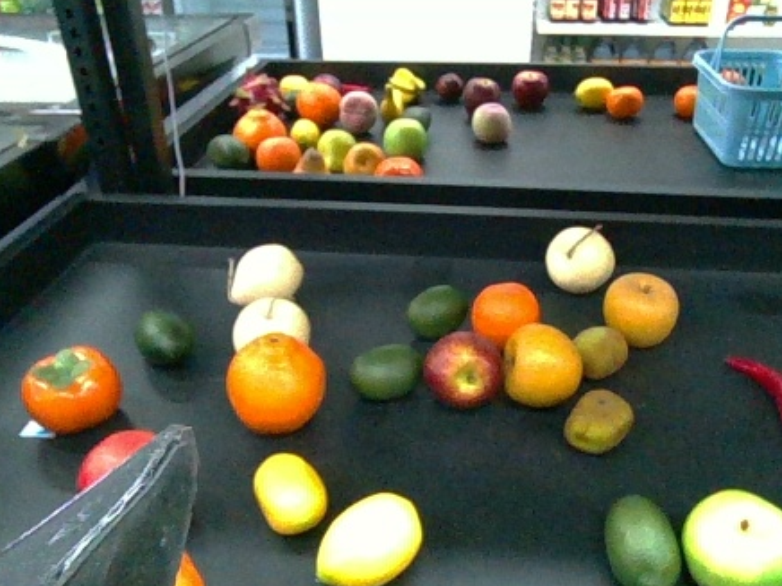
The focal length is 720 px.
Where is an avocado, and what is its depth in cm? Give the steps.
Pixel: (642, 545)
Opposite edges: (607, 559), (677, 537)
Size in the image = sqrt((677 - 607)**2 + (559 - 537)**2) = 73 px
True size ~ 5.9 cm
Depth = focal length * true size / size in the image = 720 * 5.9 / 73 = 58.2 cm
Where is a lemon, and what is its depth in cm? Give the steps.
Pixel: (368, 542)
Opposite edges: (318, 580), (416, 510)
Size in the image = sqrt((416 - 318)**2 + (580 - 510)**2) = 120 px
True size ~ 9.3 cm
Depth = focal length * true size / size in the image = 720 * 9.3 / 120 = 55.8 cm
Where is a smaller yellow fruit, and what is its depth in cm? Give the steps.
Pixel: (291, 491)
Opposite edges: (274, 453), (305, 532)
Size in the image = sqrt((305 - 274)**2 + (532 - 453)**2) = 85 px
True size ~ 7.5 cm
Depth = focal length * true size / size in the image = 720 * 7.5 / 85 = 63.5 cm
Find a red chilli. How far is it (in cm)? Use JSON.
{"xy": [775, 395], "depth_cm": 78.1}
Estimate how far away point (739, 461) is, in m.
0.705
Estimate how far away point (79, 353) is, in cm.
70.7
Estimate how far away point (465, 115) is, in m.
1.799
